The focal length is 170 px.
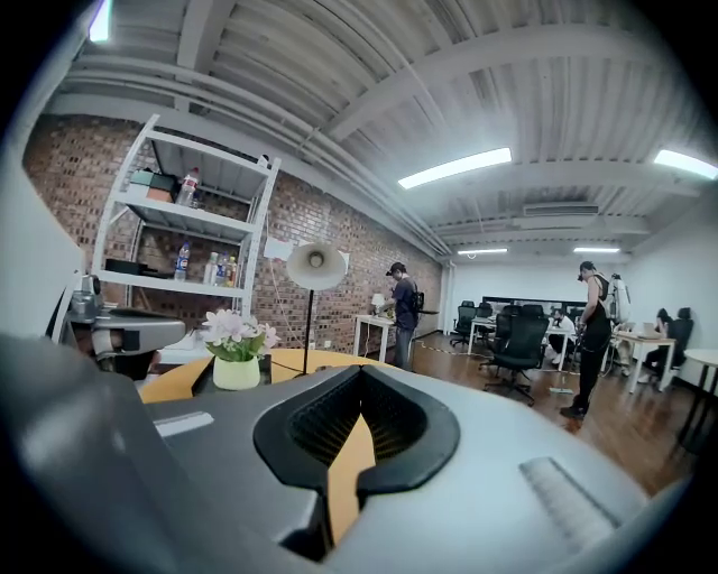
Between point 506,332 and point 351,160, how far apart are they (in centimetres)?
294.1

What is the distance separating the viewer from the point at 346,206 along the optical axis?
2.275 m

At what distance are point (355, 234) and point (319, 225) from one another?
0.610m

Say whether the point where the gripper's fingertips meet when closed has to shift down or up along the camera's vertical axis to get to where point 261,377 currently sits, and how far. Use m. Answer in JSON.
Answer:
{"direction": "down", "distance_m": 0.224}

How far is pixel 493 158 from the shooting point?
1034 mm

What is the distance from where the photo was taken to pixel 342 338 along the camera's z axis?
2320mm

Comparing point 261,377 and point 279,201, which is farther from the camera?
point 279,201

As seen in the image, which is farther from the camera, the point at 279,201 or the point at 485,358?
the point at 485,358

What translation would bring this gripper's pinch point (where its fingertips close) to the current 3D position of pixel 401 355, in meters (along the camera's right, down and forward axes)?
(0.495, 0.866, 1.889)

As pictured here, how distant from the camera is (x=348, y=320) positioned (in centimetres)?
238.1

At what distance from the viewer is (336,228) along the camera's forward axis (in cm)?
216.4

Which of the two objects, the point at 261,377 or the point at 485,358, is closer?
the point at 261,377

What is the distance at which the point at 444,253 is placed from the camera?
4737 millimetres

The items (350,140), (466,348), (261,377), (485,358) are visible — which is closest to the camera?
(261,377)

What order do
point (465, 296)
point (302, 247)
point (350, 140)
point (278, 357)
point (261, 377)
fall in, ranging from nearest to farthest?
point (302, 247) < point (261, 377) < point (278, 357) < point (350, 140) < point (465, 296)

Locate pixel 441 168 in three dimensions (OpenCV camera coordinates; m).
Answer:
(0.757, -1.091, 1.351)

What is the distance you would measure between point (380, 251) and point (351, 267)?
2.465 feet

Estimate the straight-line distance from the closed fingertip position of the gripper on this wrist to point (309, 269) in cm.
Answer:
38.2

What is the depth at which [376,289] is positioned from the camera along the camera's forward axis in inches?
110.89

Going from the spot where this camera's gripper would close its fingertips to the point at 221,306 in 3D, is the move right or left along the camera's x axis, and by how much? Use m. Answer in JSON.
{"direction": "left", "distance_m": 1.239}

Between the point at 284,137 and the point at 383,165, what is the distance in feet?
4.575

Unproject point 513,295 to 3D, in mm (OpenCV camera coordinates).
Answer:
(3947, 332, 3552)

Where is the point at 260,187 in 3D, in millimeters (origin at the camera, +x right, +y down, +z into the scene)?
(-821, -771, 1147)

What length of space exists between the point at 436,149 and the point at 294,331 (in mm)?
2788

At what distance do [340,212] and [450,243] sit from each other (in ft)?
12.428

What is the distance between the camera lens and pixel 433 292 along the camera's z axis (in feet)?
15.882

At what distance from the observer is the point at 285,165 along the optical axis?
1590 millimetres
